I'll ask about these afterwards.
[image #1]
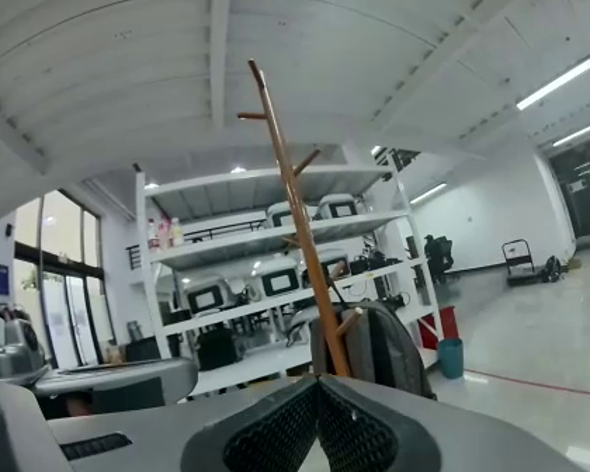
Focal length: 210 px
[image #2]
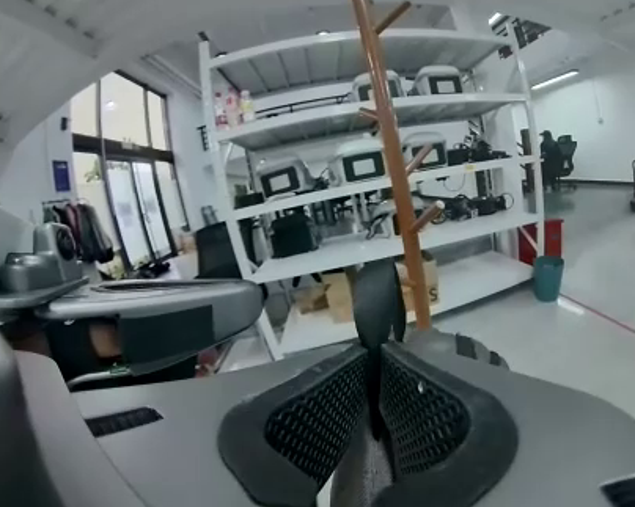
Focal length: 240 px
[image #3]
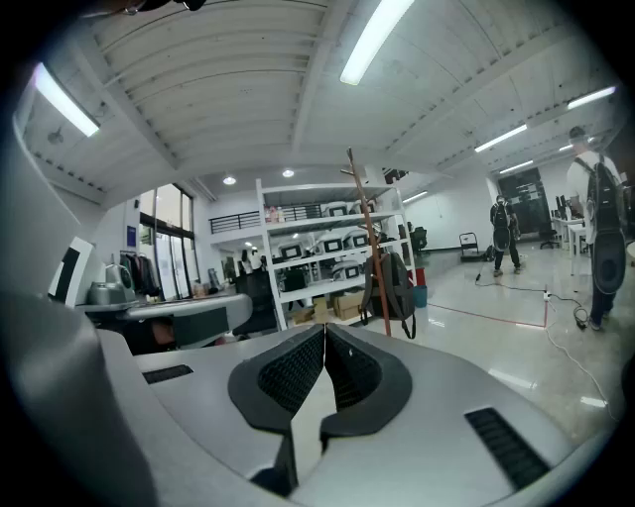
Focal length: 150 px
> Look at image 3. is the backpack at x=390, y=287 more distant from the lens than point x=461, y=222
no
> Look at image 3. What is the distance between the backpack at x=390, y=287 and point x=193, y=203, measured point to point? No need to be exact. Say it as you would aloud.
seven hundred ninety-three centimetres
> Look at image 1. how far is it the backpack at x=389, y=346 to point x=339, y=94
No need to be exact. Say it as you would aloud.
two hundred fifty-three centimetres
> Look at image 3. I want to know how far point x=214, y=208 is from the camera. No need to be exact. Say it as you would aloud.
five hundred fifty-two centimetres
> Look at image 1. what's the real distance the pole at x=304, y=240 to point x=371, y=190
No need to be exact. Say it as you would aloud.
one hundred ninety-four centimetres
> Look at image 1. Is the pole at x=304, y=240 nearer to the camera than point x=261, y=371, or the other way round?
the pole at x=304, y=240
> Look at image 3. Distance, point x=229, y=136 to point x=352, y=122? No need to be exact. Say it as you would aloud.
one hundred seventy-nine centimetres
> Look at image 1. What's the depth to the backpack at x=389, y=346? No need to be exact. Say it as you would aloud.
thirty-five centimetres
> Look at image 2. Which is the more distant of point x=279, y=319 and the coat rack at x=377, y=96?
point x=279, y=319
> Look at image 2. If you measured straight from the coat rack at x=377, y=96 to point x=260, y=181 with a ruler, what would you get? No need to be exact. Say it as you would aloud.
one hundred eighteen centimetres
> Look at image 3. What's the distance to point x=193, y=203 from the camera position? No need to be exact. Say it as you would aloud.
five hundred eighteen centimetres
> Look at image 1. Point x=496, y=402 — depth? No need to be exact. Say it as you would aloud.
seventy-one centimetres
